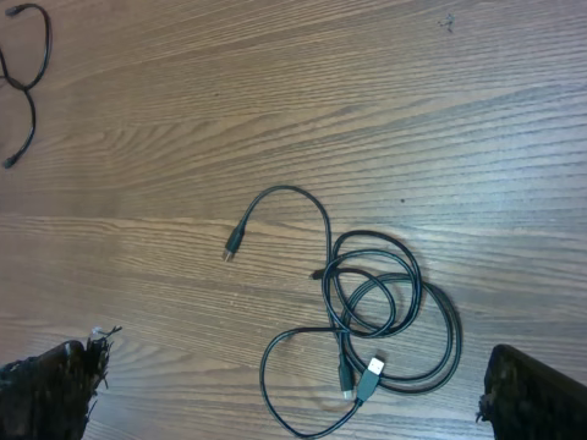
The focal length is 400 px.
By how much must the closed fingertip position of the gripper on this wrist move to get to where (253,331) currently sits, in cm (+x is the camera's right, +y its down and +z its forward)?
(-4.4, 9.0, 34.8)

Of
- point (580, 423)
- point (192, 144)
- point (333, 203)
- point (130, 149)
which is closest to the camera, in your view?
point (580, 423)

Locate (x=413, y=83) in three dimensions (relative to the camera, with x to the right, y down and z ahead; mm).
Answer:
(114, -129, 373)

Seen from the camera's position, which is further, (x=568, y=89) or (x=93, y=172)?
(x=93, y=172)

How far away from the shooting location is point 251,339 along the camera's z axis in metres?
0.443

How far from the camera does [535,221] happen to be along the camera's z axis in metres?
0.326

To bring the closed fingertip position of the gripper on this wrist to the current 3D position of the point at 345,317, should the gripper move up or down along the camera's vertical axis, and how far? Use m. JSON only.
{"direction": "down", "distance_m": 0.063}

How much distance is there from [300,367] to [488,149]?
28.0 centimetres

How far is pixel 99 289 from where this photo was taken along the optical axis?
55.4 cm

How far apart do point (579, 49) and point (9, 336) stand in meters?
0.839

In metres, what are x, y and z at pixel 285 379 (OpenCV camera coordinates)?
(-0.008, 0.170, 0.423)

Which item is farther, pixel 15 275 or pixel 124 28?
pixel 15 275

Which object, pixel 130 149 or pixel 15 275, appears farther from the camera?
pixel 15 275

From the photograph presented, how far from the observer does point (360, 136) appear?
39.5cm

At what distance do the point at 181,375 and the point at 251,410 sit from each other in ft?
0.338

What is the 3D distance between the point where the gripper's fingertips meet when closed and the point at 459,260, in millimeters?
295

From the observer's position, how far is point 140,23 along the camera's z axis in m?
0.536

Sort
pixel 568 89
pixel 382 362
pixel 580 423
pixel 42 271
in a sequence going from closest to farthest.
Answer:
pixel 580 423 < pixel 568 89 < pixel 382 362 < pixel 42 271

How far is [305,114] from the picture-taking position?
0.422 meters

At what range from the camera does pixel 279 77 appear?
0.437 meters

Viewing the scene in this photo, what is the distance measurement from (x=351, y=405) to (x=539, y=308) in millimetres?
194

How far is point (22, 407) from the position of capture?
0.070 meters

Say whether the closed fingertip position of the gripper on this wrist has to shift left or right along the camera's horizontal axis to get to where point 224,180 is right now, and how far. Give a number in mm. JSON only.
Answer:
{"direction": "left", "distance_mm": 81}

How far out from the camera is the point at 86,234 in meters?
0.570

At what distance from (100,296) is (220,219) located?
22.9cm

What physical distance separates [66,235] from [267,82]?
38.4 centimetres

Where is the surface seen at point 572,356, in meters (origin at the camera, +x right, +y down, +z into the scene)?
(0.223, 0.109, 0.312)
